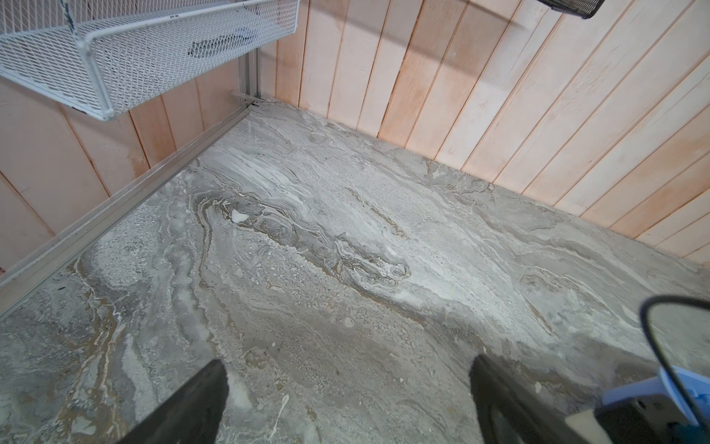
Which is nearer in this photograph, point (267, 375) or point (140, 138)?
point (267, 375)

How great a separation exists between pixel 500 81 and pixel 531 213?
0.24 meters

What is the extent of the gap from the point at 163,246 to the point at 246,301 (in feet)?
0.36

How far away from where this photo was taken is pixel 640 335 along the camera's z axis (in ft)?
1.18

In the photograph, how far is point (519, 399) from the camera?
0.07m

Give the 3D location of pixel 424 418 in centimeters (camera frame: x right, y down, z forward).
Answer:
(6.9, 16.1, 22.6)

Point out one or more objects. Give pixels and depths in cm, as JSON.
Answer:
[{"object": "table", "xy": [346, 230], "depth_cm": 34.4}]

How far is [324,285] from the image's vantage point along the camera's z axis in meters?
0.28

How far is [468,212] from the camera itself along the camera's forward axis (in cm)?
44.2

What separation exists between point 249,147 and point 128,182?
173mm

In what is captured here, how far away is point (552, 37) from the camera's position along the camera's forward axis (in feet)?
1.32

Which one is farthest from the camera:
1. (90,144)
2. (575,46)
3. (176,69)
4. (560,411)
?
(575,46)

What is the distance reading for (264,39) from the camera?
1.123 ft

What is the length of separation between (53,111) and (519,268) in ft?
1.98

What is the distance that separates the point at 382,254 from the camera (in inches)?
13.13

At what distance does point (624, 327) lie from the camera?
1.187 feet

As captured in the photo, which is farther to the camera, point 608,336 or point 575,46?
point 575,46

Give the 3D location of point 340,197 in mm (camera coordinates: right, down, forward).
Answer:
(-13, -45, 383)
